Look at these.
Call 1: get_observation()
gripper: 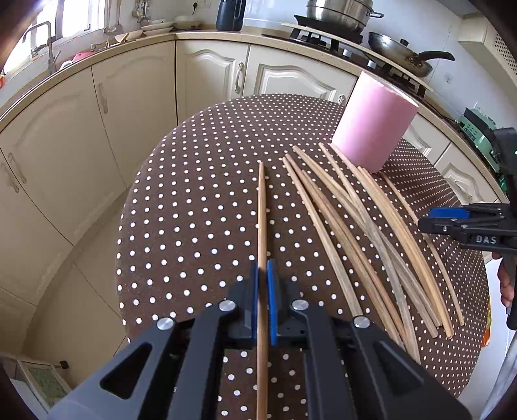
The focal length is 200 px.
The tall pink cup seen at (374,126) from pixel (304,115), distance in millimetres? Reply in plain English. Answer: Roughly 133 millimetres in a straight line.
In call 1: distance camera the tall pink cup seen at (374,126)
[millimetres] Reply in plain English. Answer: About 177 millimetres.
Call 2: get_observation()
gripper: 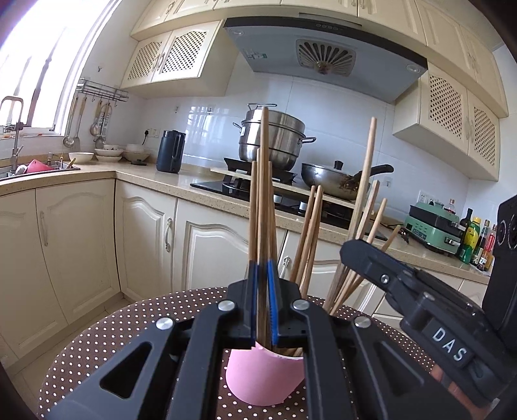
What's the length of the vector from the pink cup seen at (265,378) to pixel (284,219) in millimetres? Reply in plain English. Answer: Straight line: 488 millimetres.
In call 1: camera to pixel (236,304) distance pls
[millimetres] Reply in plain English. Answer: 78 millimetres from the camera.
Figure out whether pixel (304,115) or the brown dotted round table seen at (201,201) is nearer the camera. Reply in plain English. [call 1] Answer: The closer one is the brown dotted round table seen at (201,201).
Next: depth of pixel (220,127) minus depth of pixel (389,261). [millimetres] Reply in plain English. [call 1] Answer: About 78 millimetres further away.
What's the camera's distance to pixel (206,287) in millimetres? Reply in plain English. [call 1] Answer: It's 120 millimetres away.
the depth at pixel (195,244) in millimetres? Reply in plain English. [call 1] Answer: Estimated at 135 millimetres.
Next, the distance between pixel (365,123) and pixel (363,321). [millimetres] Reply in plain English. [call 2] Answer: Straight line: 1210 millimetres.
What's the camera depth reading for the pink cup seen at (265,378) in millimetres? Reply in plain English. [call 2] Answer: Around 121 millimetres.
